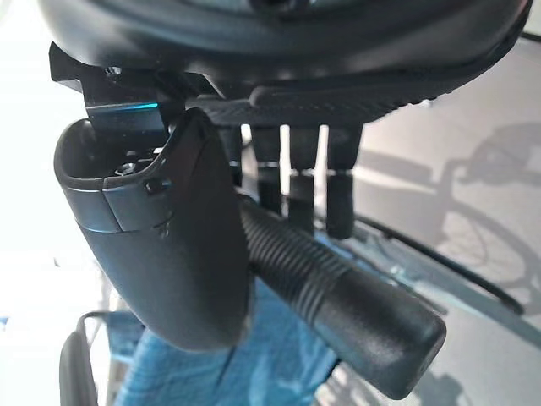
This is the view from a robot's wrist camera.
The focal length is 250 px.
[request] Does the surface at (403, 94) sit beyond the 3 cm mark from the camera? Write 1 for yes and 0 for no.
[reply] 1
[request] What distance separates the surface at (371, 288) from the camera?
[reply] 9.2 cm
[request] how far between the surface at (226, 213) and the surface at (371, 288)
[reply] 5.9 cm
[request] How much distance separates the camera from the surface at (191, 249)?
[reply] 6.5 cm
